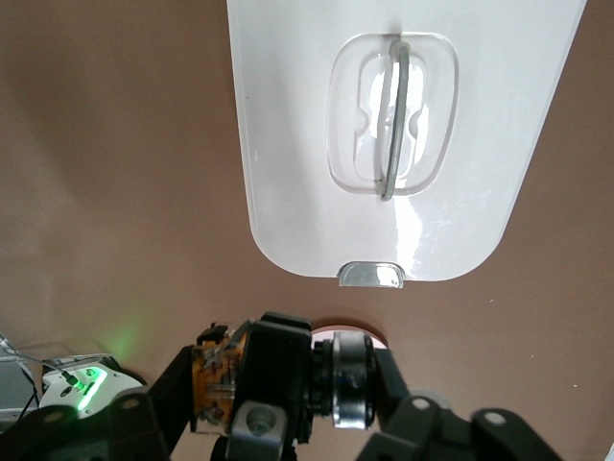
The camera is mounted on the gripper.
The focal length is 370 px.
* **Euclidean distance to the handle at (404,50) from fingertips:** 223 millimeters.
* **left-right and up-down from the gripper's centerline to the lid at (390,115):** 72 millimeters right; 142 millimeters up.
* **remaining stroke from fingertips to the lid:** 134 millimeters.
